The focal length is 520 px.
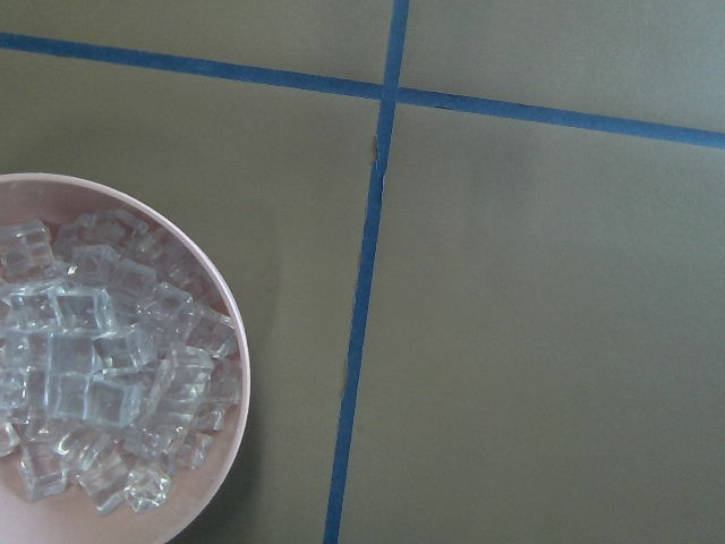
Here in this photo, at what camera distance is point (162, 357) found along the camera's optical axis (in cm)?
29.0

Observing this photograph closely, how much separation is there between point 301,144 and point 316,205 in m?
0.041

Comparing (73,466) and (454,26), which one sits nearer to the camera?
(73,466)

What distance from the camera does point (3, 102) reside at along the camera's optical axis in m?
0.339

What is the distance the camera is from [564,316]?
35.7cm

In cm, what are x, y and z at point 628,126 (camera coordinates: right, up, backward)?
(17.7, 9.6, -35.1)

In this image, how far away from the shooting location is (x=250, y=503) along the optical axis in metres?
0.359

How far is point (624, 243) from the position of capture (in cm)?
35.5

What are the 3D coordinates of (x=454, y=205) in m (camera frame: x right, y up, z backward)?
(0.061, 0.043, -0.351)

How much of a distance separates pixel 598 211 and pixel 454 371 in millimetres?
145

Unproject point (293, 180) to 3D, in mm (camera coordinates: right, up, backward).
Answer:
(-46, 59, -347)

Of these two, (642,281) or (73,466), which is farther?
(642,281)

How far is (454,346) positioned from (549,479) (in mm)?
116

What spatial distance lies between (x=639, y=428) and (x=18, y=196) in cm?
40.8

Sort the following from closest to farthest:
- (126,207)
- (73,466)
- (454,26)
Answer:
(126,207) → (73,466) → (454,26)

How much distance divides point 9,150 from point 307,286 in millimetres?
213

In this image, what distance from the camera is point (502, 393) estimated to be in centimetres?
35.9

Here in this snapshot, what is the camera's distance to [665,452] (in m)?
0.365

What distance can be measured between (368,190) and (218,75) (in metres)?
0.123

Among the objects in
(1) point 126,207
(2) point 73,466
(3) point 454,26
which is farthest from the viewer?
(3) point 454,26

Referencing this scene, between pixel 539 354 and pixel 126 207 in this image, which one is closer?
pixel 126 207

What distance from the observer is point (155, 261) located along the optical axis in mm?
292

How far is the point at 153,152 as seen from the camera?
0.343 meters
